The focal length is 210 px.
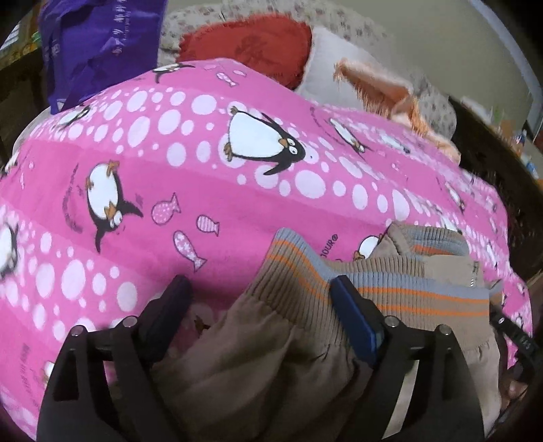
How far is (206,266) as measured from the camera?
4.26 inches

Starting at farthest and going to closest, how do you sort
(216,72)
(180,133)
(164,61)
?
1. (164,61)
2. (216,72)
3. (180,133)

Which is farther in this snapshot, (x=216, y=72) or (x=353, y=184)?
(x=216, y=72)

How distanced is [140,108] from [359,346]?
0.644 feet

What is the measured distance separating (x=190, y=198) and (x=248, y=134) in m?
0.05

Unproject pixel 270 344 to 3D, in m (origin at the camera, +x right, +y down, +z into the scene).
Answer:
(0.004, 0.057, 0.087)

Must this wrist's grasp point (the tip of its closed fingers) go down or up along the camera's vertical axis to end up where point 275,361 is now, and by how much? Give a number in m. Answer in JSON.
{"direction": "down", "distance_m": 0.030}

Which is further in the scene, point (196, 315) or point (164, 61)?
point (164, 61)

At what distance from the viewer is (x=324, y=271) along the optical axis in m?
0.11

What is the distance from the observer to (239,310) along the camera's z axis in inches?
3.73

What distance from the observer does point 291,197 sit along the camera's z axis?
11.7cm

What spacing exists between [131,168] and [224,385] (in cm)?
13.0

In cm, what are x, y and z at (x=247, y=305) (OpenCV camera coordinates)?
(-0.7, 4.0, 9.6)

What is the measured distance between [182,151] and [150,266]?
68 mm

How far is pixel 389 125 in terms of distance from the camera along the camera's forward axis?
0.28m

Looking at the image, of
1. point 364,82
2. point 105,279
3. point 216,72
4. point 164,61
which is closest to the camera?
point 105,279

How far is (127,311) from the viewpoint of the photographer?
8.4 centimetres

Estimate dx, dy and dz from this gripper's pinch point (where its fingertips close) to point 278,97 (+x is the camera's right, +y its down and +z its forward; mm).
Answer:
(15, -142, 27)

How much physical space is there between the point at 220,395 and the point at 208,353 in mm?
21

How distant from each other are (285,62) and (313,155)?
21.35 inches

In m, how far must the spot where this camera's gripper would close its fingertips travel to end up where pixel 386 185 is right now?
0.11

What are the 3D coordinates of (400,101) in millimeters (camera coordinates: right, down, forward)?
(366, -317, 390)

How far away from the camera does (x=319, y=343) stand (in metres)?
0.09

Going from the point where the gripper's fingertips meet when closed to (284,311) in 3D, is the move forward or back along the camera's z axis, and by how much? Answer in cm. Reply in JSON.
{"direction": "back", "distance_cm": 3.3}

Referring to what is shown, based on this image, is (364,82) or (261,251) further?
(364,82)

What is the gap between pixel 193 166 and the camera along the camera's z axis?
11.4 centimetres

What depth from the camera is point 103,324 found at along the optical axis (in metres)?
0.07
